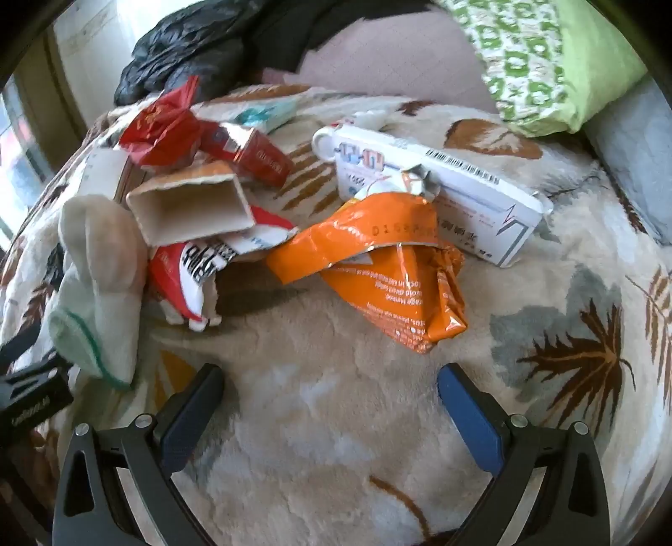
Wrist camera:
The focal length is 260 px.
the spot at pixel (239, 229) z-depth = 9.3 centimetres.
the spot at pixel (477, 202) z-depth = 9.6 centimetres.
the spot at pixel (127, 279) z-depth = 9.2 centimetres.
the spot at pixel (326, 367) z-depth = 9.8 centimetres.
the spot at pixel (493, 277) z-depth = 11.3 centimetres.
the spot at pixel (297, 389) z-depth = 9.4 centimetres.
